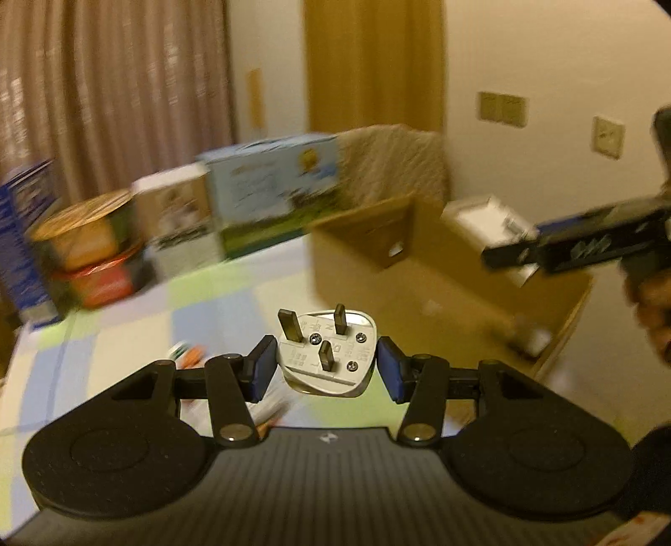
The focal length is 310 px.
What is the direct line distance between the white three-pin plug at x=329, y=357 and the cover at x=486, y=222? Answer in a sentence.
I get 6.7 inches.
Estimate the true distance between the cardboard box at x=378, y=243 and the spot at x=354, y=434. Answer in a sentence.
I'd say 17.8 inches.
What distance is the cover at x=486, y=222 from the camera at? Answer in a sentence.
I'd say 8.8 inches.
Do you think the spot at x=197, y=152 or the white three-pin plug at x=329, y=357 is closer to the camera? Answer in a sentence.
It's the white three-pin plug at x=329, y=357.
